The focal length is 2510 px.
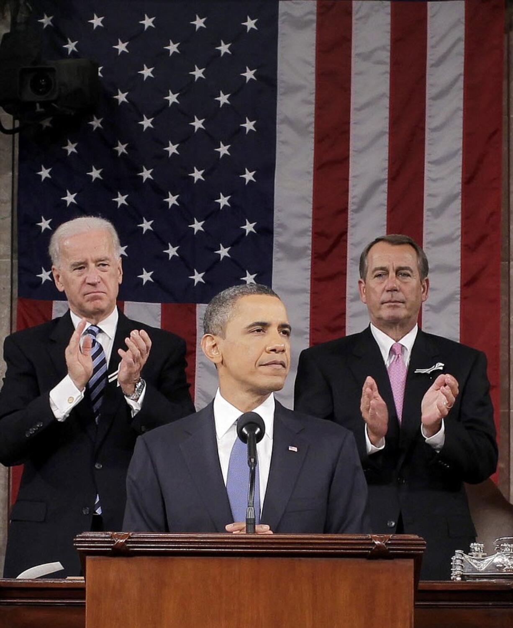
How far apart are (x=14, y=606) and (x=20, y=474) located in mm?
5284

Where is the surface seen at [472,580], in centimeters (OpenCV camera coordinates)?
(69, 86, 805)

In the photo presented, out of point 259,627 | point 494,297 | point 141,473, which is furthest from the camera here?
point 494,297

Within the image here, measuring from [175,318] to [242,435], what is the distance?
626cm

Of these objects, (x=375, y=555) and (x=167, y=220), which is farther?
(x=167, y=220)

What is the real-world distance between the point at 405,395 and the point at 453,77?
3628 millimetres

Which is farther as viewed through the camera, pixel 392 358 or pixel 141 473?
pixel 392 358

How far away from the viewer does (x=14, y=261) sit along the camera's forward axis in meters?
13.7

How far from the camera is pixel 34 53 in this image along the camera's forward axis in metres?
12.9

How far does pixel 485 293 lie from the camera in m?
13.3

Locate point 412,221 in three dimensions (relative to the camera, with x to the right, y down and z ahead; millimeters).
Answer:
(841, -498, 13523)

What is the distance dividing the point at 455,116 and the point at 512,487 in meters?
2.03

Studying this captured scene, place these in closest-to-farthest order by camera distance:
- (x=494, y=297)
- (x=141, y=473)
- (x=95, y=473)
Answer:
(x=141, y=473) → (x=95, y=473) → (x=494, y=297)

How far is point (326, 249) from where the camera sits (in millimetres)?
13523

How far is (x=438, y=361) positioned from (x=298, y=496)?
8.89 ft

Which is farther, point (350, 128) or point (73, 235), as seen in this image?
point (350, 128)

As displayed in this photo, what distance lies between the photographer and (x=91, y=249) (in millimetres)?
10594

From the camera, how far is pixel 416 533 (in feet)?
32.6

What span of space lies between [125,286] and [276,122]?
1.23 metres

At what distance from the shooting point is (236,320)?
8.57 meters

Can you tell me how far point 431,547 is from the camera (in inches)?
392

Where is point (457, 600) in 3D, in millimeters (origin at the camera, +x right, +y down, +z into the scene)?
(642, 913, 7992)

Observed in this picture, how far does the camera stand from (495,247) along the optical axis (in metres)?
13.4
